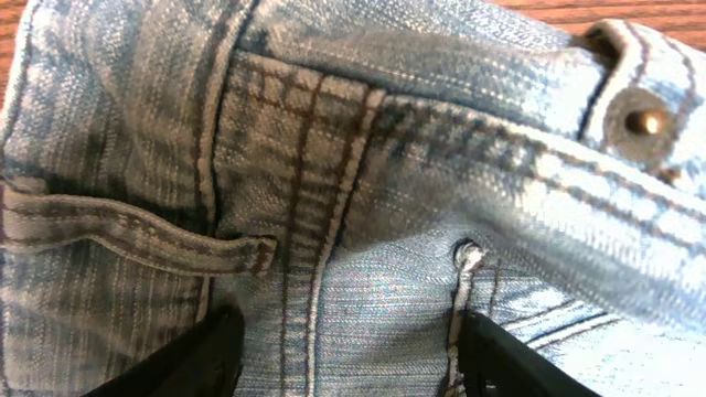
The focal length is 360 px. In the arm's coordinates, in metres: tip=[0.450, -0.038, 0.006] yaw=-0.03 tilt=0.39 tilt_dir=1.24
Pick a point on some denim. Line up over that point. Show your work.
Denim: at (342, 165)
Spot straight below the gripper: (350, 324)
Offset right in the picture ≈ -0.003 m
Offset up in the picture ≈ 0.043 m
Picture right, in the arm's axes = (cos(yaw), sin(yaw)) = (cos(-0.03), sin(-0.03)) = (1.000, -0.030)
Picture up, in the arm's axes = (-sin(yaw), cos(yaw)) = (0.030, 1.000)
Move = offset right × picture right + offset up × picture up = -0.003 × (1.000, -0.030) + 0.043 × (0.030, 1.000) = (-0.002, 0.043) m
Target = tip + move = (0.450, -0.038) + (-0.002, 0.043) = (0.448, 0.005) m
Length of the move = √((-0.002)² + 0.043²) = 0.043 m
Lined up already (within 0.02 m)? 0.043 ≥ 0.02, so no
